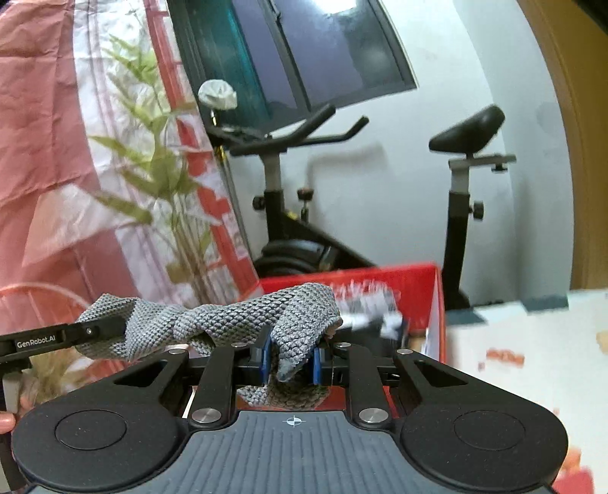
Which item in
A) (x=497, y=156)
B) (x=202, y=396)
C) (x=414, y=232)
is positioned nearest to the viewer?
(x=202, y=396)

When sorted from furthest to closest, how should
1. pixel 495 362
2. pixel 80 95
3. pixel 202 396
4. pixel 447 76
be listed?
pixel 447 76, pixel 80 95, pixel 495 362, pixel 202 396

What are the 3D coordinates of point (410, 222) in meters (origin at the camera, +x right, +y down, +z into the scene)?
(0.448, -0.160, 1.006)

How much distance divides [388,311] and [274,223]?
2.002ft

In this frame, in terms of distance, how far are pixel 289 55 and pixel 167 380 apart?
4.588ft

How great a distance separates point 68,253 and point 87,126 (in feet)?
0.932

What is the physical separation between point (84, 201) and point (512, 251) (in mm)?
1335

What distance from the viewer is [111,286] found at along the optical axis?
49.7 centimetres

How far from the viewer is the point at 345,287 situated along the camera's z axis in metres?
0.426

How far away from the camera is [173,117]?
2.159ft

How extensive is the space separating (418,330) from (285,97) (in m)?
1.206

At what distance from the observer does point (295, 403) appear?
0.441 feet

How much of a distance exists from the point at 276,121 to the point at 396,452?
1.395 meters

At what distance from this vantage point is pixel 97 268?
47.1cm

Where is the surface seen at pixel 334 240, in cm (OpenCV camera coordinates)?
(13.5, -7.5, 89.3)

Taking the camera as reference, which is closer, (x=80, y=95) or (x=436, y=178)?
(x=80, y=95)

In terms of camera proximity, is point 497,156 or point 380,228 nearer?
point 497,156

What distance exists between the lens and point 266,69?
116.5 cm

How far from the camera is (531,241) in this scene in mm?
654

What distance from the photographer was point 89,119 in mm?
446

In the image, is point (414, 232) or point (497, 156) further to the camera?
point (414, 232)

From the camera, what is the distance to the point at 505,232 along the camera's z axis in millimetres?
844

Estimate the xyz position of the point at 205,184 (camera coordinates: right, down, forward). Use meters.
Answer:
(-0.245, -0.228, 0.756)
